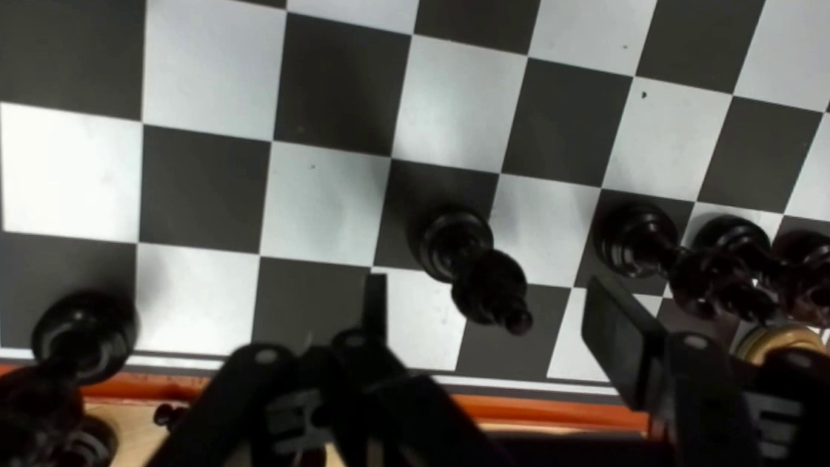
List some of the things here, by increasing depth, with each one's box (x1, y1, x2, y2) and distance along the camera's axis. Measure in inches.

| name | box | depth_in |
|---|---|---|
| black chess piece | [412, 209, 533, 335] | 6.9 |
| black chess piece | [593, 203, 776, 324] | 7.6 |

